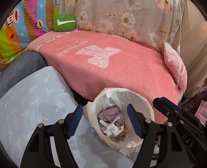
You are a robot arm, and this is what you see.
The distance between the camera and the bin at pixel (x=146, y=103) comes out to twelve inches.
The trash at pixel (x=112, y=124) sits fifteen inches from the camera.
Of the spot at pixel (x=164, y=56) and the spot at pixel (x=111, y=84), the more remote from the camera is the spot at pixel (x=164, y=56).
